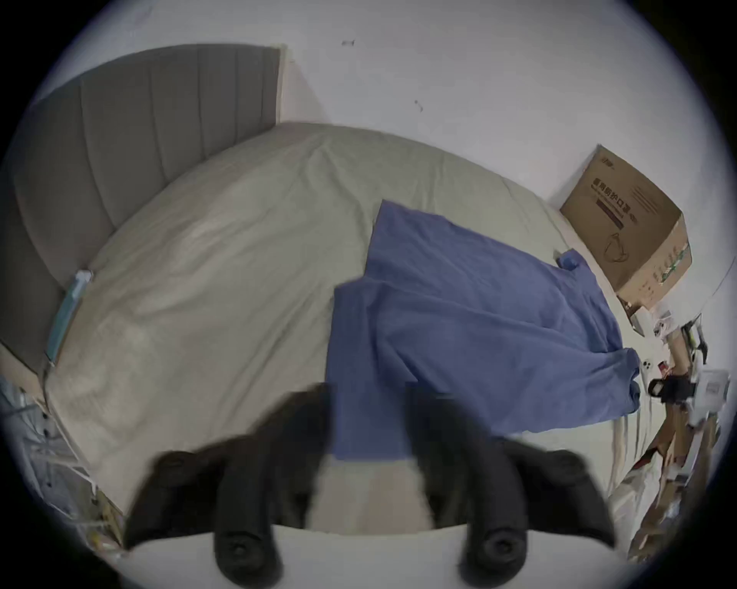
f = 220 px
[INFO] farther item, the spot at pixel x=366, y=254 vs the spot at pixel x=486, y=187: spot at pixel x=486, y=187
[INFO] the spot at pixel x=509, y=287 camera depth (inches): 11.5
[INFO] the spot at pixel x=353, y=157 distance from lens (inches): 18.5
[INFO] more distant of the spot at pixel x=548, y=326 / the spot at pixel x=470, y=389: spot at pixel x=548, y=326
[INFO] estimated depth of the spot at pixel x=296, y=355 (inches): 6.9
